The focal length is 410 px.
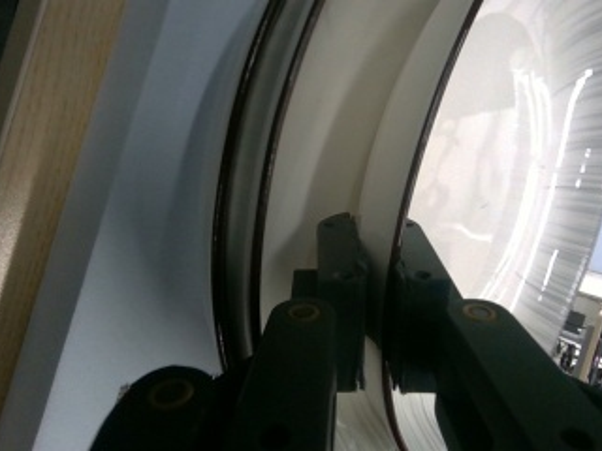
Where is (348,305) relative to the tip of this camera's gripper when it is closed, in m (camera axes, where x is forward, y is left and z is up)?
(-0.035, 0.007, -0.009)

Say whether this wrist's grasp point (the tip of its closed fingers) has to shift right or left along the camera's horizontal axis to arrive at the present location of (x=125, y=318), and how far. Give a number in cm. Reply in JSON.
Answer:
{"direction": "left", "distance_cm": 5.7}

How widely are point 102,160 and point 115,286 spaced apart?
28 mm

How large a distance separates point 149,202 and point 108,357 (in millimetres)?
37

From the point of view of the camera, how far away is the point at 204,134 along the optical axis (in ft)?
0.28

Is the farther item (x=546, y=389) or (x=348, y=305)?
(x=348, y=305)

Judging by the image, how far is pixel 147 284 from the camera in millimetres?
101

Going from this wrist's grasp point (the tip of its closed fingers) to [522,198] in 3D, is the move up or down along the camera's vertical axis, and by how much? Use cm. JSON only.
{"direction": "up", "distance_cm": 2.1}

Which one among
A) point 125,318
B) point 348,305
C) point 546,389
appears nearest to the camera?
point 546,389

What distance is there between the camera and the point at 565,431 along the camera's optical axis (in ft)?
0.15

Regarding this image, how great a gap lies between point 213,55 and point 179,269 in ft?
0.15

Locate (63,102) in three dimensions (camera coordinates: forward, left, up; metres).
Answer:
(0.093, 0.052, 0.027)

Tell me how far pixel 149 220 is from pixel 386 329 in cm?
5.9

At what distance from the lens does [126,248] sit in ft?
0.31

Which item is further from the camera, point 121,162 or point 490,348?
point 121,162

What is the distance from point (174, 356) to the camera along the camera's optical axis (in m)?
0.09

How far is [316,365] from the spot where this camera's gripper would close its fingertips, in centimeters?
5.7

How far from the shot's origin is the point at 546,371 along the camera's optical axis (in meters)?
0.06

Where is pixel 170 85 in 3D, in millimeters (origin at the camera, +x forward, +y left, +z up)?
(93, 29, 31)

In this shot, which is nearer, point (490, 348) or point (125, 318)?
point (490, 348)

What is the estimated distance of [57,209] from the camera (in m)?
0.10

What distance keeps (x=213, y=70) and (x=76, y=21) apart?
3.4 cm

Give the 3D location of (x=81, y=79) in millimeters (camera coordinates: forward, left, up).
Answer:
(93, 48, 32)

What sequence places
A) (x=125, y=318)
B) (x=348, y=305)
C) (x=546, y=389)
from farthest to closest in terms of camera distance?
1. (x=125, y=318)
2. (x=348, y=305)
3. (x=546, y=389)

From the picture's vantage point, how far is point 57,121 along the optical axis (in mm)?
93

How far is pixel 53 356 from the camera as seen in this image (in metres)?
0.09
